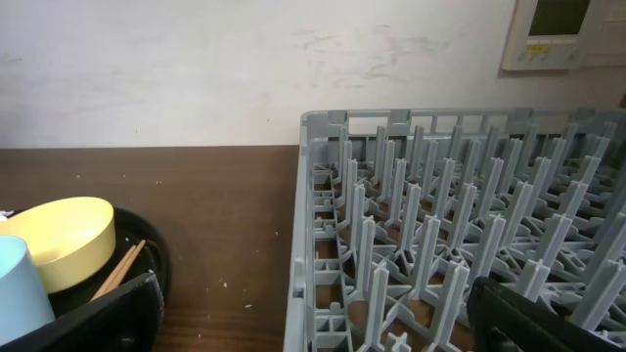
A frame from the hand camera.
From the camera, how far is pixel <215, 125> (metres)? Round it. 0.61
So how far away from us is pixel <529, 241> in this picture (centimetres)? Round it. 34
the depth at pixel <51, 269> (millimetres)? 286
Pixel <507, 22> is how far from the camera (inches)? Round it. 21
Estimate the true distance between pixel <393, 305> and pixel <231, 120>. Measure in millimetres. 460
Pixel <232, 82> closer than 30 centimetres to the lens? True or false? false
